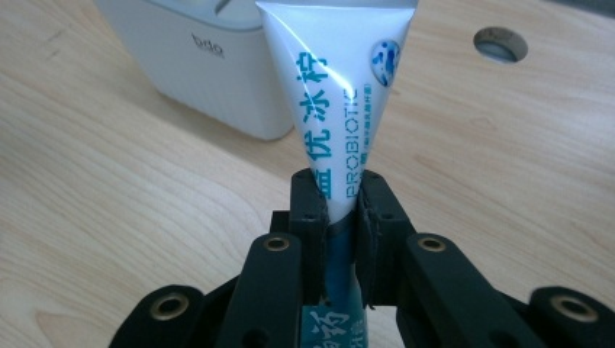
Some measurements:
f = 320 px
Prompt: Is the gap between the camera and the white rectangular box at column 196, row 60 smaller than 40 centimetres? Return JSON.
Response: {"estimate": true}

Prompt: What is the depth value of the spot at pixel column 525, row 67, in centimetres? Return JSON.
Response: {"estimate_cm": 29}

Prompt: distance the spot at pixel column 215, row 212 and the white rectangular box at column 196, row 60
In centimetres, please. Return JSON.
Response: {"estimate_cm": 11}

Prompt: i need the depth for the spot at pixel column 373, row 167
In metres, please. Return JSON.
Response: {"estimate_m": 0.25}

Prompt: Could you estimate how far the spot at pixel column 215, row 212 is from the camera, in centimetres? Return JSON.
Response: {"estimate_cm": 23}

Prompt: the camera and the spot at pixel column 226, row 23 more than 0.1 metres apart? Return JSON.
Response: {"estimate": true}

